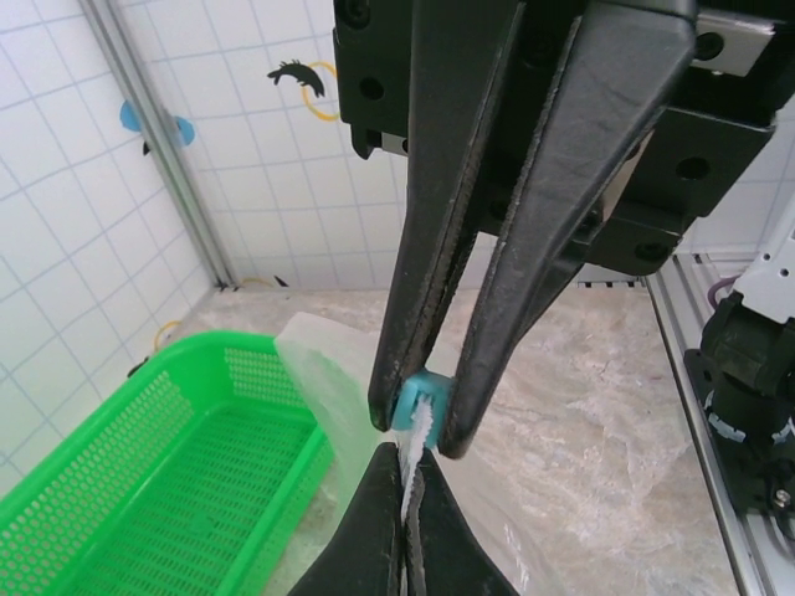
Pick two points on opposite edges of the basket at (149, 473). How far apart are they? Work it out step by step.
Actual span ≈ 27.3 cm
Opposite edges: (41, 463), (328, 463)
Span in pixels = 328 − 41 = 287 px
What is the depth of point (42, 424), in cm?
60.9
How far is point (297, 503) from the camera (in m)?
0.45
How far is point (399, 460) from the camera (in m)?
0.08
